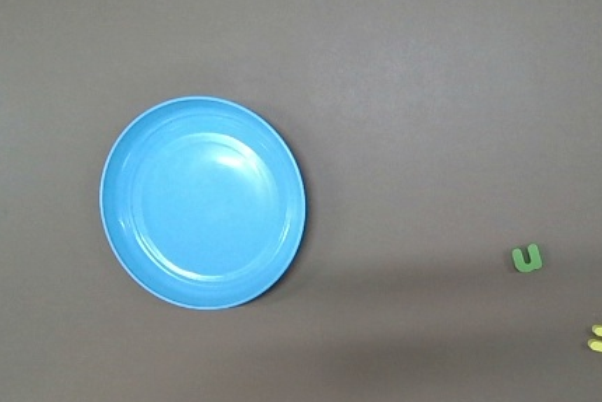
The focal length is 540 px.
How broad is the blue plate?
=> Probably around 19.8 centimetres.
